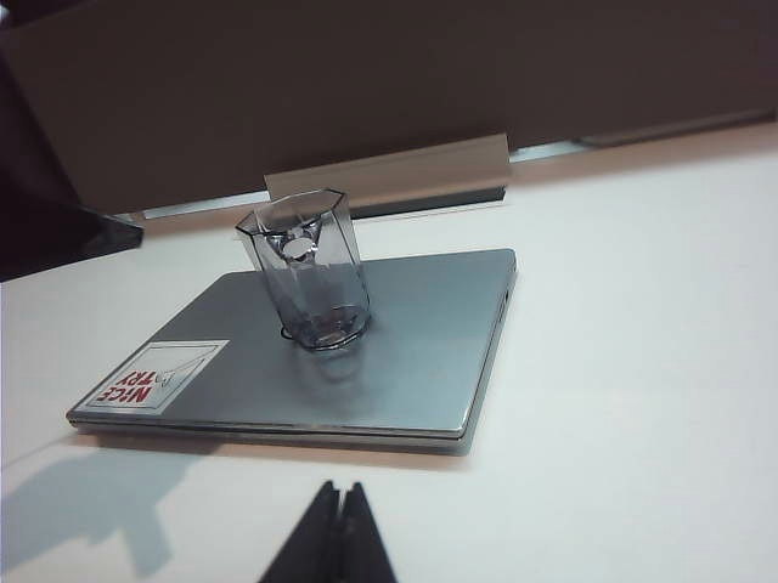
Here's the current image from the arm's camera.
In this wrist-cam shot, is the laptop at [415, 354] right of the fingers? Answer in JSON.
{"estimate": true}
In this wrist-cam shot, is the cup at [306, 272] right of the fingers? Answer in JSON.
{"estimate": false}
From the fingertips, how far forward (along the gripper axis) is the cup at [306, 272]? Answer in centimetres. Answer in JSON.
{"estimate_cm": 26.8}
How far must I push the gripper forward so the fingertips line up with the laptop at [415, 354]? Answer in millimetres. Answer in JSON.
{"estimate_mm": 243}
